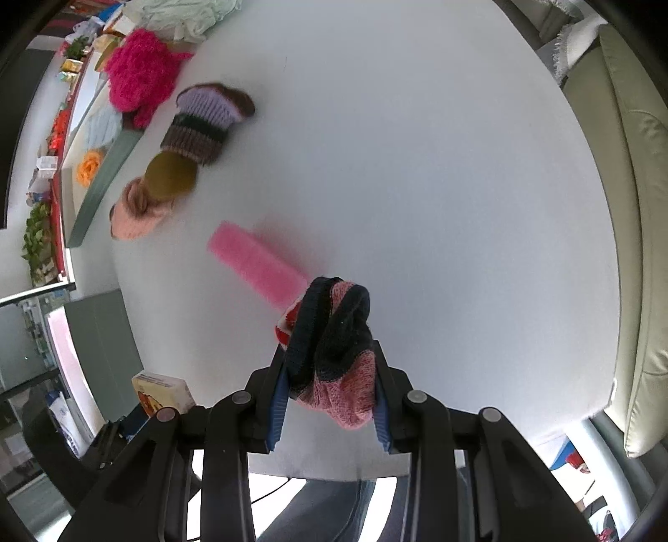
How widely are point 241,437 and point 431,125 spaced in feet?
0.61

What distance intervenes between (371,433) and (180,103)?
29.5 cm

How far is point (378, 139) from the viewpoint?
0.14 meters

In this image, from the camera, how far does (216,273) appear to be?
18.8cm

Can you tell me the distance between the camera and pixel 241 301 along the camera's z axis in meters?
0.19

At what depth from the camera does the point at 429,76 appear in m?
0.12

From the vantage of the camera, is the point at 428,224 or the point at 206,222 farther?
the point at 206,222

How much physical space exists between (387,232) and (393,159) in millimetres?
47

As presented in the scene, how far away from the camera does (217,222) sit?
0.592ft

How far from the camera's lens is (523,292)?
0.446 ft

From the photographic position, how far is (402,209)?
5.84 inches

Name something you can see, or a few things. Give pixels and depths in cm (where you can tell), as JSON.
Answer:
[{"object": "bunched knitted sock", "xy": [336, 355], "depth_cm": 9.6}, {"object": "sofa", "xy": [626, 208]}]

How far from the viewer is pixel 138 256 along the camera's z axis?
0.717 ft

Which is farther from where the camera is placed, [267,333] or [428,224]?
[267,333]

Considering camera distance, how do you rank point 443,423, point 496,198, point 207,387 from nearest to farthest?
point 443,423, point 496,198, point 207,387

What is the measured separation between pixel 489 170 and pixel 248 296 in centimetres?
18.8

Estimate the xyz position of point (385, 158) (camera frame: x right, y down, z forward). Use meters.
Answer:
(0.036, -0.079, 0.144)

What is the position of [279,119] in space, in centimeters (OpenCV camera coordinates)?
(-3.4, -11.7, 15.3)
